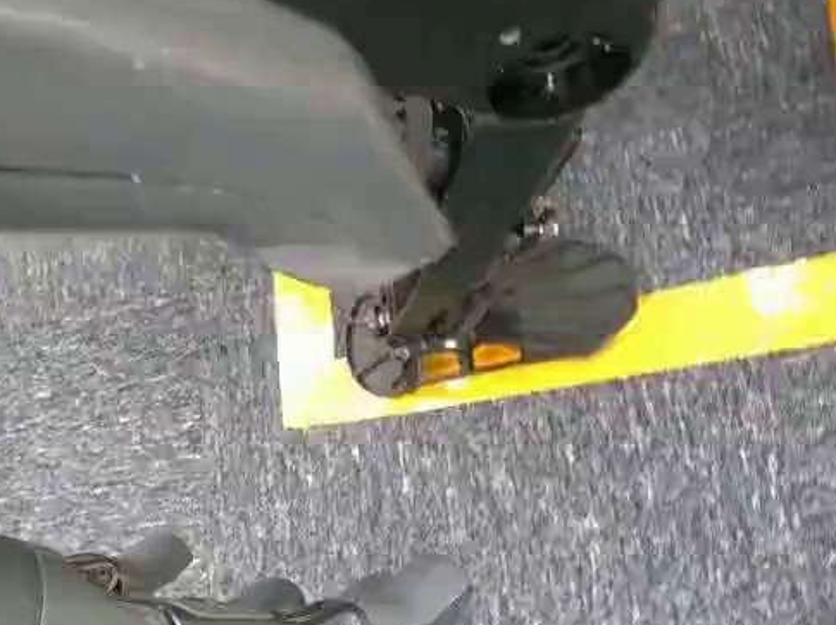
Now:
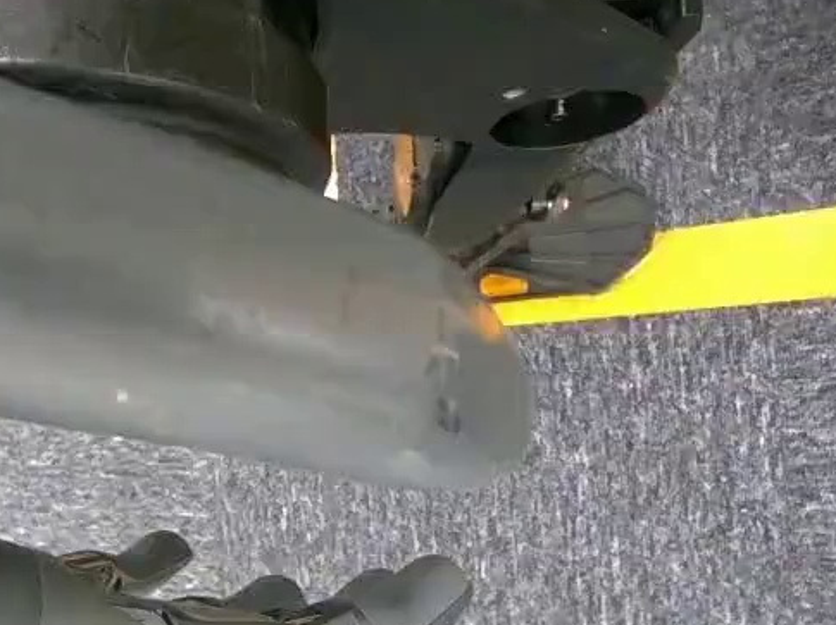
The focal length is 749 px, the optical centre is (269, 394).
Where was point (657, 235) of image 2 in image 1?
[641, 298]
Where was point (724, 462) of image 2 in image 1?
[738, 516]
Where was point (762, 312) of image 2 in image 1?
[753, 363]
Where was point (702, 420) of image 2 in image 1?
[709, 475]
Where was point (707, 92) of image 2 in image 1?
[670, 169]
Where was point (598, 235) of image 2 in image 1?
[584, 300]
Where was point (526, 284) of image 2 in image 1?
[519, 353]
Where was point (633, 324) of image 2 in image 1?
[628, 385]
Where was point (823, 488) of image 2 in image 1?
out of view
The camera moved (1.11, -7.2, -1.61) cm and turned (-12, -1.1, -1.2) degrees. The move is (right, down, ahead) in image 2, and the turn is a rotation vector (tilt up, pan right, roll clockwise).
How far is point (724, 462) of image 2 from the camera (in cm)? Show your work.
Match in image 1: (738, 516)
Lens distortion: small
With the camera's turn undone = (738, 516) rotated by (12, 1.1, 1.2) degrees = (751, 368)
Shift in y = 368 - 462 = -94 px
Pixels from centre = 368 - 394 = -26 px
Depth = (focal length * move down - pixels from centre * move ahead) / shift = (749 * (-7.2) - (-26) * (-1.61)) / (-94) = (-5392.8 - 41.86) / (-94) = -5434.66 / (-94) = 57.8 cm
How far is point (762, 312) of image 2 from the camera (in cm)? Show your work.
Match in image 1: (753, 363)
Lens distortion: small
With the camera's turn undone = (753, 363) rotated by (12, 1.1, 1.2) degrees = (791, 212)
Shift in y = 212 - 312 = -100 px
Pixels from centre = 212 - 394 = -182 px
Depth = (focal length * move down - pixels from centre * move ahead) / shift = (749 * (-7.2) - (-182) * (-1.61)) / (-100) = (-5392.8 - 293.02) / (-100) = -5685.82 / (-100) = 56.9 cm
